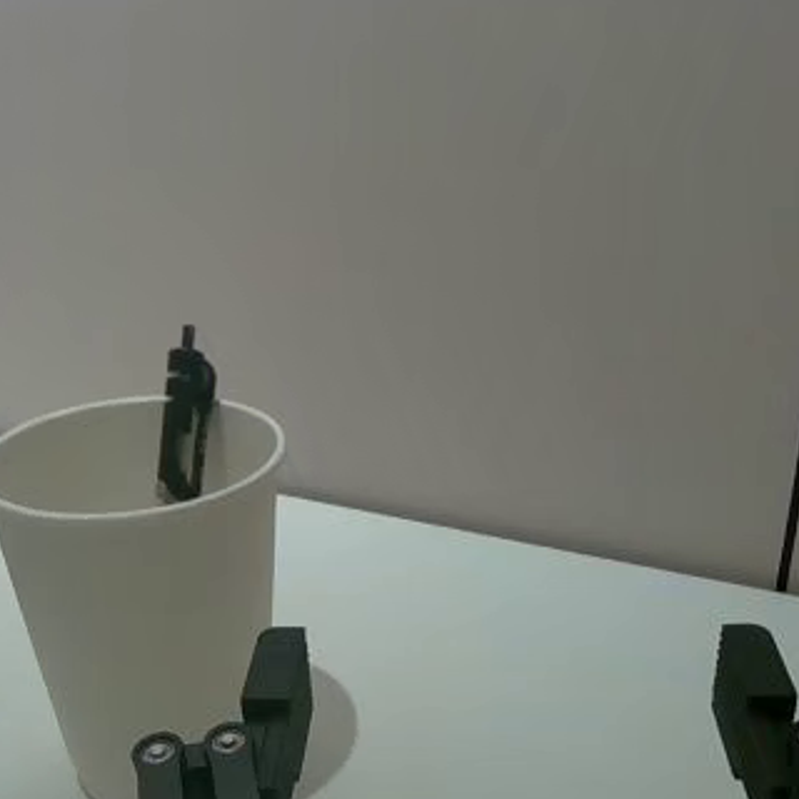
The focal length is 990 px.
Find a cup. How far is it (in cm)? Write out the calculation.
Location: (143, 595)
Endpoints: (31, 636), (273, 549)
Size in the image = sqrt((273 - 31)^2 + (636 - 549)^2) = 257 px
Physical size: about 7.1 cm
Distance = focal length * physical size / size in the image = 990 * 7.1 / 257 = 27.4 cm
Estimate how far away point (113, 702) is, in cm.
27.8
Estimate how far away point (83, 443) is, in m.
0.316
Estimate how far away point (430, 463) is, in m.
0.486
